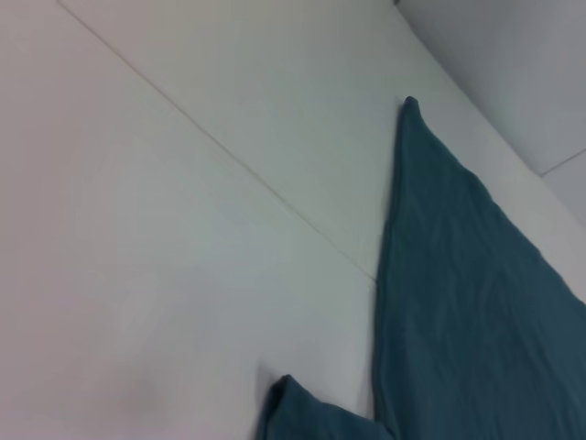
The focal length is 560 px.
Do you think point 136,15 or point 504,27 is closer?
point 136,15

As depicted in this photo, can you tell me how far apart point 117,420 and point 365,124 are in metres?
0.376

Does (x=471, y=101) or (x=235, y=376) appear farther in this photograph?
(x=471, y=101)

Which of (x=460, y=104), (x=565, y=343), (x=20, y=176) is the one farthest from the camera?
(x=460, y=104)

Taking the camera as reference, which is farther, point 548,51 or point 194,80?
point 548,51

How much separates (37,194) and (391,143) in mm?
376

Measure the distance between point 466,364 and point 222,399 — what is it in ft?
0.766

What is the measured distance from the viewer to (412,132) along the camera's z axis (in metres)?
0.574

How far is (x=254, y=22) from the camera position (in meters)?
0.446

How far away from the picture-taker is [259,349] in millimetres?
265

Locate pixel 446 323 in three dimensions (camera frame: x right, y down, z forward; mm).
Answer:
(118, 74, 417)

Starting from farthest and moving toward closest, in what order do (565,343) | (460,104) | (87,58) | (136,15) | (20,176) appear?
1. (460,104)
2. (565,343)
3. (136,15)
4. (87,58)
5. (20,176)

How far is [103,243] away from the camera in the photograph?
23.0cm

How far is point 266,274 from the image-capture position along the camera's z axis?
0.298 metres

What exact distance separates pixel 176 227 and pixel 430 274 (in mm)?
243

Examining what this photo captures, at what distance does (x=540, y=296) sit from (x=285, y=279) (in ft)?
1.349

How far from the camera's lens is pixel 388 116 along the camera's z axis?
1.862 feet

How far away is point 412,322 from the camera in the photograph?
0.378 m

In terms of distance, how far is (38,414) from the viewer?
0.179m

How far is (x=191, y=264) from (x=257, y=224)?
0.208 ft

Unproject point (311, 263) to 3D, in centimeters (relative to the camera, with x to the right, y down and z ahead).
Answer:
(1.5, 2.4, 33.4)

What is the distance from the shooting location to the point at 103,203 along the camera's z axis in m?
0.241

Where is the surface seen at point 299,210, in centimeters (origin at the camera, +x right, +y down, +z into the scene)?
(0.8, -0.9, 35.4)
